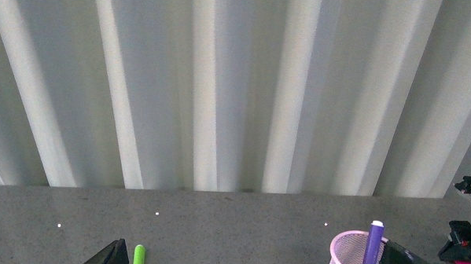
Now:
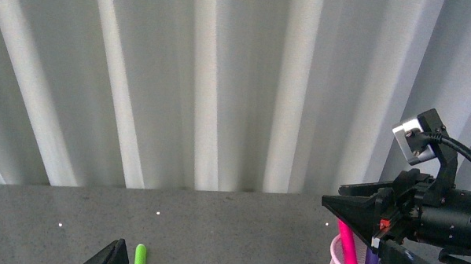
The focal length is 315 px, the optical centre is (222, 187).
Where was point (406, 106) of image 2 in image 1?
[405, 104]
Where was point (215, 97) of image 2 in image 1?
[213, 98]
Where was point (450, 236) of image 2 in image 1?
moved
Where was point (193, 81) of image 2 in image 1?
[192, 81]
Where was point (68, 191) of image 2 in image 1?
[67, 191]
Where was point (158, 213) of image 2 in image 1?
[157, 213]
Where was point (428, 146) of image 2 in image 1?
moved
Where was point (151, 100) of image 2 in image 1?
[150, 101]
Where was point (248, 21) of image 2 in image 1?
[246, 21]
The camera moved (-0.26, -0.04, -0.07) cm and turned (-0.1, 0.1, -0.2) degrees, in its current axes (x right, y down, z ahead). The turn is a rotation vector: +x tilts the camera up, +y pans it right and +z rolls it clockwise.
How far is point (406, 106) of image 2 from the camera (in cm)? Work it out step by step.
Match in image 1: (405, 104)
Lens distortion: small
Corrected for the turn = (405, 104) rotated by (0.1, -0.1, 0.2) degrees = (405, 104)
Parallax in y = 104 − 106 = -2 px, too small to triangulate
Estimated depth ≈ 59.3 cm
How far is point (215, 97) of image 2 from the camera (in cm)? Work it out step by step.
Match in image 1: (213, 98)
Lens distortion: small
Corrected for the turn = (213, 98) rotated by (0.1, -0.1, 0.2) degrees = (213, 97)
Parallax in x = 213 − 215 = -2 px, too small to triangulate
Estimated depth ≈ 54.1 cm
